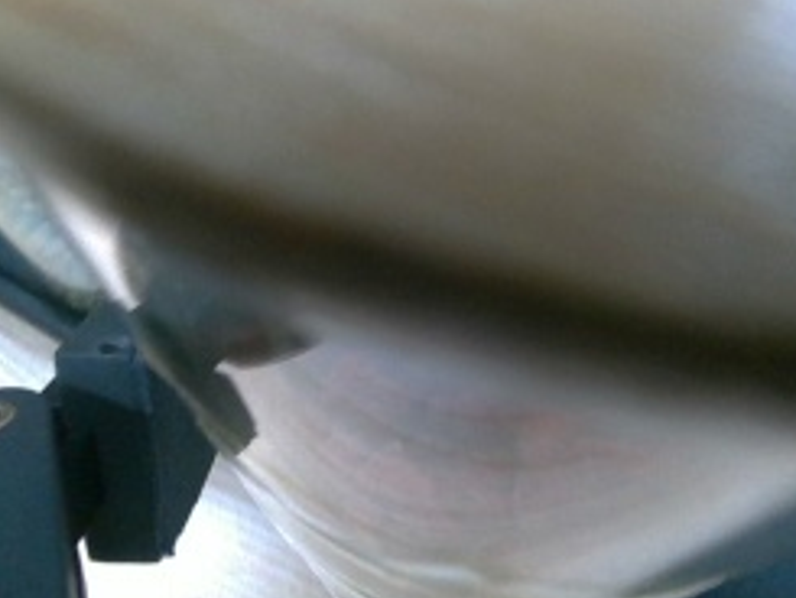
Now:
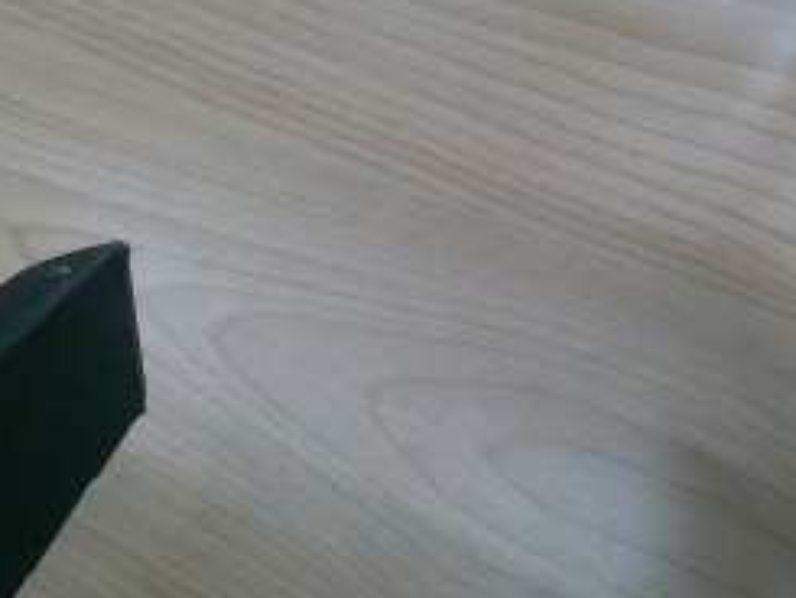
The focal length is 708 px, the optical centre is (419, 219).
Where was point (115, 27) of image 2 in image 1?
out of view
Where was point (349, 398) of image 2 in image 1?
out of view
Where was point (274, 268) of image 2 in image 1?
out of view
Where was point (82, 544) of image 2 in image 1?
out of view
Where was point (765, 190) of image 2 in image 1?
out of view
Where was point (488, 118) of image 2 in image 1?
out of view
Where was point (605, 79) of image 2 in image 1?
out of view
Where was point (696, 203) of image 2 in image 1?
out of view
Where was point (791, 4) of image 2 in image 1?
out of view
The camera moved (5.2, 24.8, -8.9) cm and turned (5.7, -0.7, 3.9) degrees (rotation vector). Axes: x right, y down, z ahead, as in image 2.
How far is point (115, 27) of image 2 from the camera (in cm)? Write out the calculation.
Same point in image 1: out of view, so can't triangulate
Depth by eye: about 17.1 cm
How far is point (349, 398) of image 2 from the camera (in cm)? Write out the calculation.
Same point in image 1: out of view, so can't triangulate
Depth by eye: about 11.6 cm
